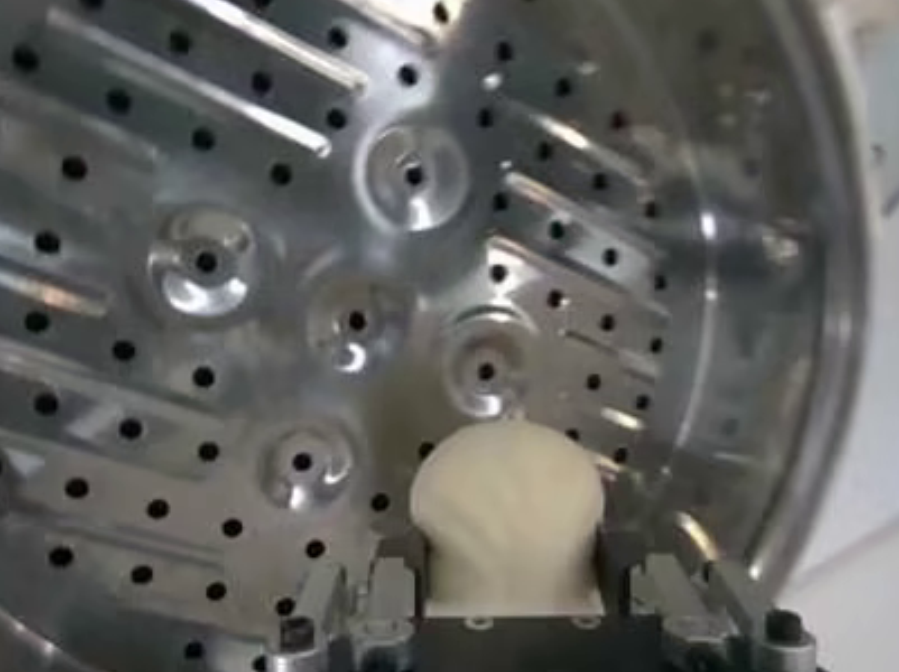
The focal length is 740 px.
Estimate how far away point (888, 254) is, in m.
0.52
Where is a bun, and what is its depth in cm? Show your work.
Location: (505, 514)
Edge pixels: (411, 516), (604, 516)
Size in the image = 604 - 411 = 193 px
Real size ≈ 6.1 cm
Distance = focal length * real size / size in the image = 740 * 6.1 / 193 = 23.4 cm
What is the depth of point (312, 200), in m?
0.24
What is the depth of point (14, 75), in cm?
19.9
